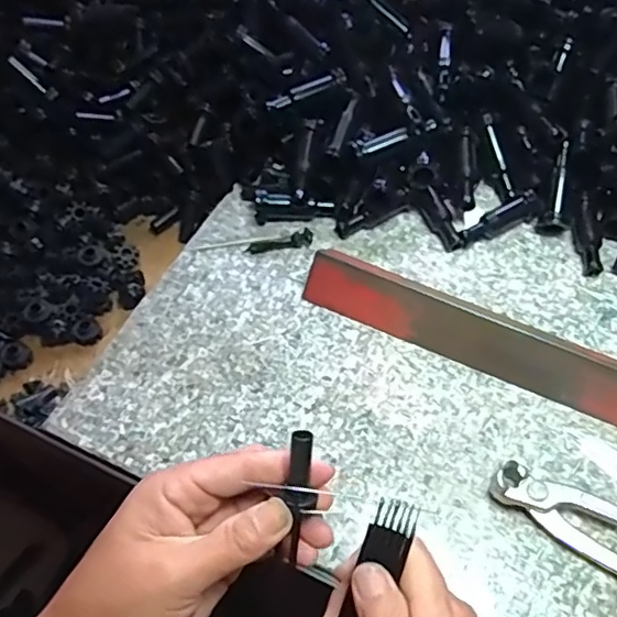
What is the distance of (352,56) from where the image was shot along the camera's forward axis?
1.679 ft

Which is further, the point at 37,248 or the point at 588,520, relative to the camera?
the point at 37,248

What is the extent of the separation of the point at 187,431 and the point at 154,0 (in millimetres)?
355

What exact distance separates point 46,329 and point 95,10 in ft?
0.874

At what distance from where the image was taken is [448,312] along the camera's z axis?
43.0 centimetres

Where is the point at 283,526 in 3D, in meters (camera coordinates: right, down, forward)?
(-0.011, 0.097, 0.270)

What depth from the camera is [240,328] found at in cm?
44.9

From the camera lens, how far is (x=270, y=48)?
545 mm

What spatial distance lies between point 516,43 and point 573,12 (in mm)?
48

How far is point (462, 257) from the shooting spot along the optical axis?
0.482 meters

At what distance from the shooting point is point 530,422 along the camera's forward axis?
0.400 meters

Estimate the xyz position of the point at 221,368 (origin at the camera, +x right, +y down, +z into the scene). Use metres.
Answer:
(-0.057, 0.043, 0.430)

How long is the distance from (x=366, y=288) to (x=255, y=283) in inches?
3.29

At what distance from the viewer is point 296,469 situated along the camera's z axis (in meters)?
0.278

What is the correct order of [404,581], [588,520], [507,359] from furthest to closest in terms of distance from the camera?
[507,359], [588,520], [404,581]

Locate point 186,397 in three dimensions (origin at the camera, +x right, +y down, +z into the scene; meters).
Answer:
(-0.079, 0.061, 0.419)

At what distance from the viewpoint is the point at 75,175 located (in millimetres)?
528

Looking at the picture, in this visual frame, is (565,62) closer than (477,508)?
No

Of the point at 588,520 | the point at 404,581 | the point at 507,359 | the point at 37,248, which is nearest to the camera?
the point at 404,581

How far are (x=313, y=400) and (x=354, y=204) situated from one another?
0.163 metres

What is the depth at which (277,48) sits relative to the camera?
1.790ft

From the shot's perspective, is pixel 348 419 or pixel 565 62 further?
pixel 565 62

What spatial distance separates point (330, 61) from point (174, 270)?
209mm
